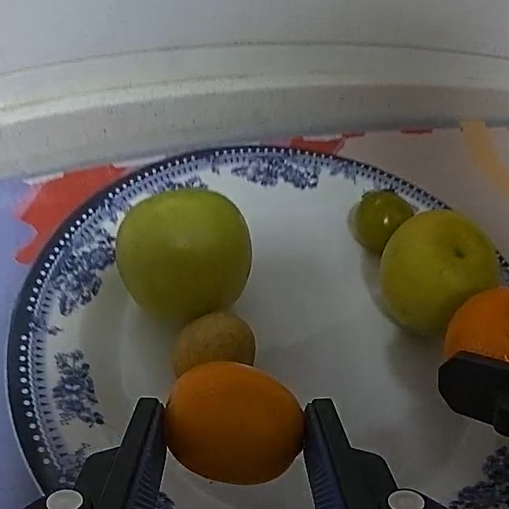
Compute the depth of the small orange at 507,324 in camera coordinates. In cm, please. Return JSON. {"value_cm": 12.2}
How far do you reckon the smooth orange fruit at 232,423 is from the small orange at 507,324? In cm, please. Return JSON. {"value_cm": 8.3}
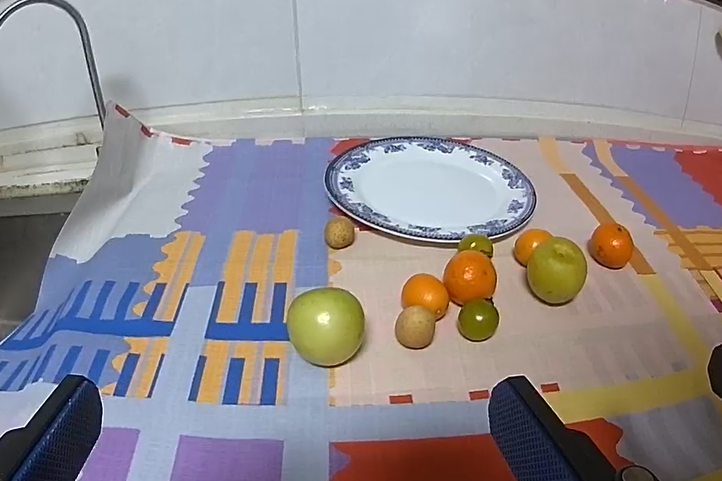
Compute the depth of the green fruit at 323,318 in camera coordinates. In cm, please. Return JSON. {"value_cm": 27.9}
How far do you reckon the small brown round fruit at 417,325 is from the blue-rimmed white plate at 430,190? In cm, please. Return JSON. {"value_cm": 22.0}
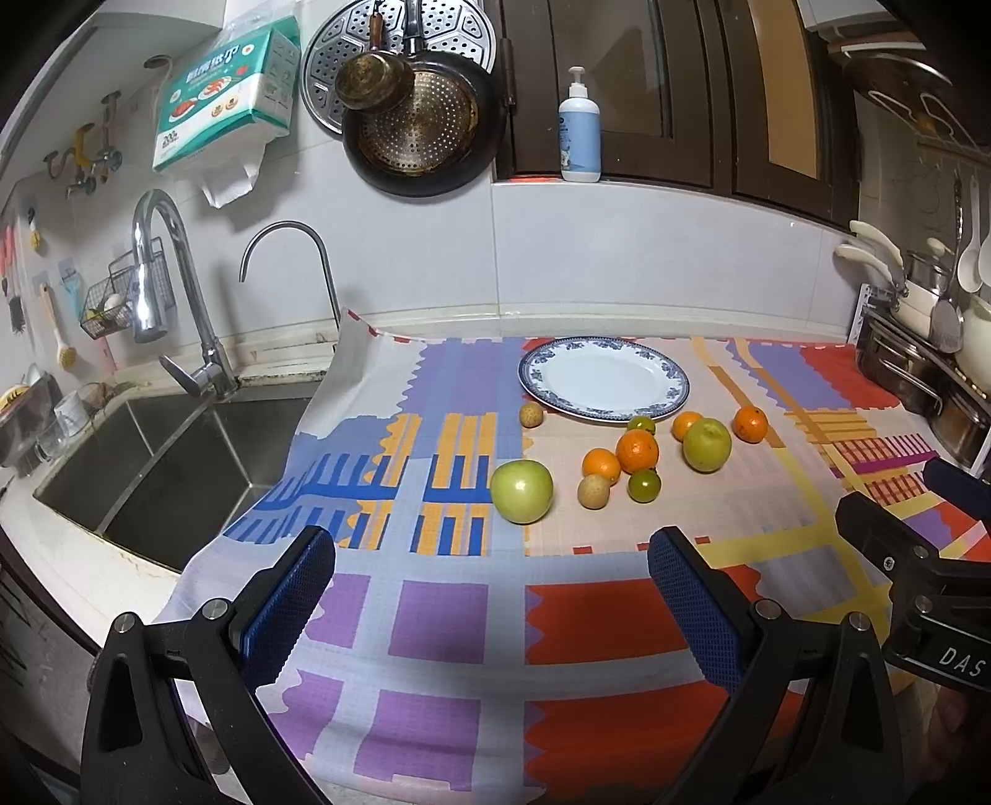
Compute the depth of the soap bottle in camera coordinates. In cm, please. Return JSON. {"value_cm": 39.2}
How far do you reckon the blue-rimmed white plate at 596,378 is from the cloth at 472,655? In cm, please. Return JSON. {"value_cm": 36.6}
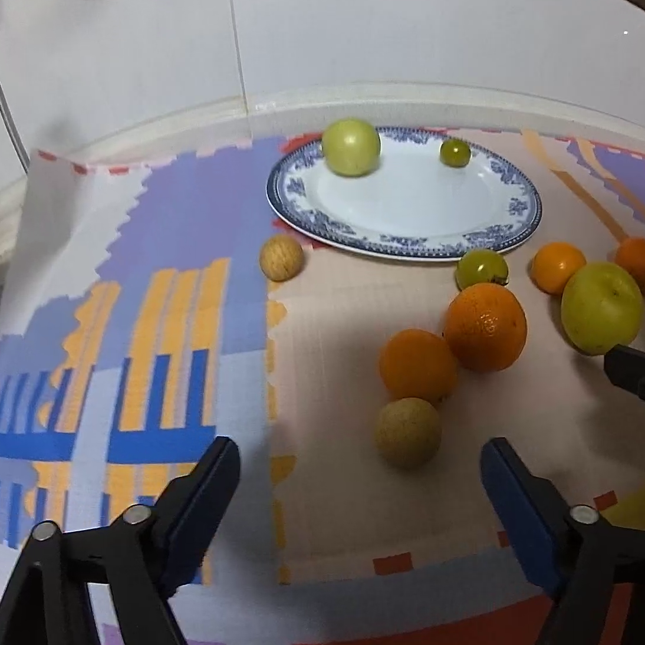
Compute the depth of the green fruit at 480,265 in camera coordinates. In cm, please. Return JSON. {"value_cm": 18.4}
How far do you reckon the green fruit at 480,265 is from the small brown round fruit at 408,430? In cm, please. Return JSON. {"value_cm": 10.4}
